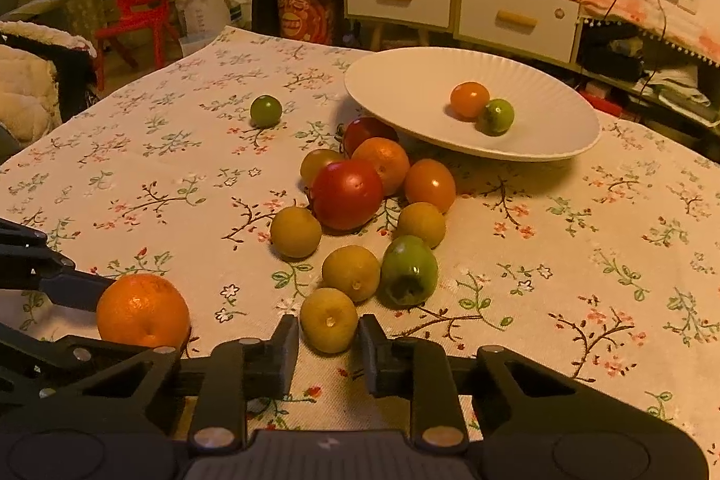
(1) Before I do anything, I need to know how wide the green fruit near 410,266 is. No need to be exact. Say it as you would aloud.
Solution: one inch
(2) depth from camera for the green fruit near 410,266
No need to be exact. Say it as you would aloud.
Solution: seven inches
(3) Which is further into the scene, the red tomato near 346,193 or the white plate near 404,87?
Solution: the white plate
